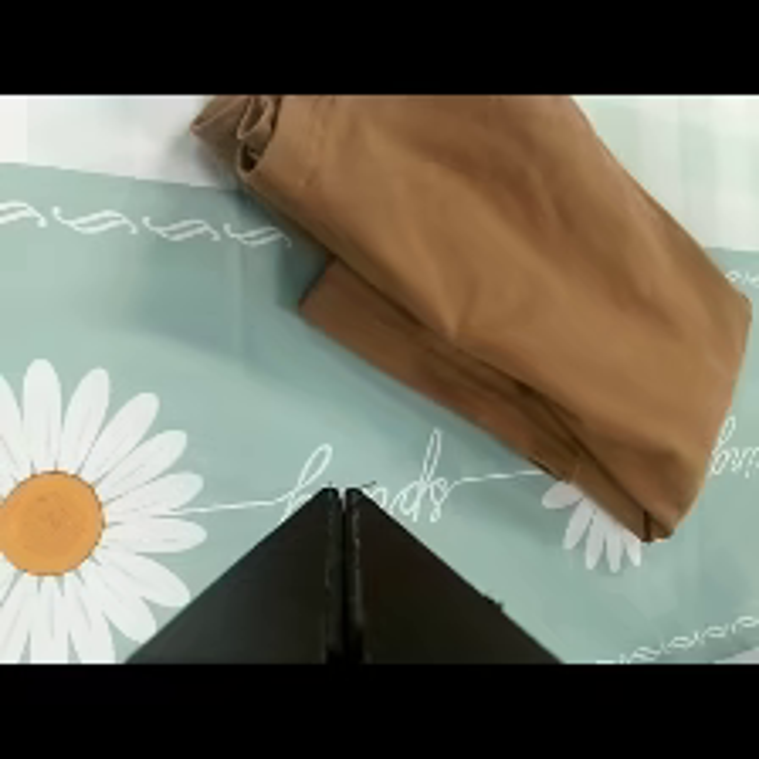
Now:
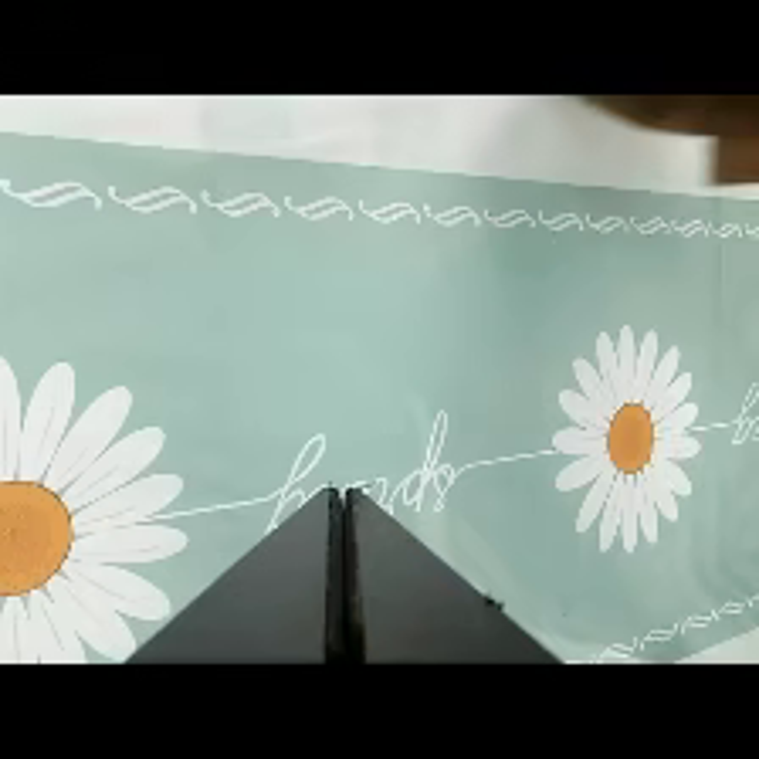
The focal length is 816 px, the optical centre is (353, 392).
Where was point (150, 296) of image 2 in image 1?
[178, 313]
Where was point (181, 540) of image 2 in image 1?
[200, 534]
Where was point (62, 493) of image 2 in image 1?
[96, 484]
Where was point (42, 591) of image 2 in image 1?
[75, 574]
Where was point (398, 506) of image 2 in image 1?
[397, 513]
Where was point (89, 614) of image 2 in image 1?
[116, 598]
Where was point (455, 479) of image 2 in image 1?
[449, 492]
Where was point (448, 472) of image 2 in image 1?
[443, 485]
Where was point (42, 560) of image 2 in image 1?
[76, 545]
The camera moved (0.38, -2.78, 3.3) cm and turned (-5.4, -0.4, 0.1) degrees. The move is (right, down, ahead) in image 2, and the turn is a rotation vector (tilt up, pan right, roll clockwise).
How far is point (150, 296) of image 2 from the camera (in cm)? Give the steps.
Same point in image 1: (178, 313)
Lens distortion: small
Without the rotation = (178, 313) rotated by (5.4, 0.4, -0.1) degrees = (181, 235)
Shift in y = 235 - 296 = -61 px
Pixels from centre = 235 - 392 = -157 px
Depth = (focal length × move down - pixels from centre × move ahead) / shift = (816 × (-2.78) - (-157) × 3.3) / (-61) = (-2268.48 - (-518.1)) / (-61) = -1750.38 / (-61) = 28.7 cm
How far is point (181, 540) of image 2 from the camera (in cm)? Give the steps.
Same point in image 1: (200, 534)
Lens distortion: small
Without the rotation = (200, 534) rotated by (5.4, 0.4, -0.1) degrees = (208, 456)
Shift in y = 456 - 540 = -84 px
Pixels from centre = 456 - 392 = 64 px
Depth = (focal length × move down - pixels from centre × move ahead) / shift = (816 × (-2.78) - 64 × 3.3) / (-84) = (-2268.48 - 211.2) / (-84) = -2479.68 / (-84) = 29.5 cm
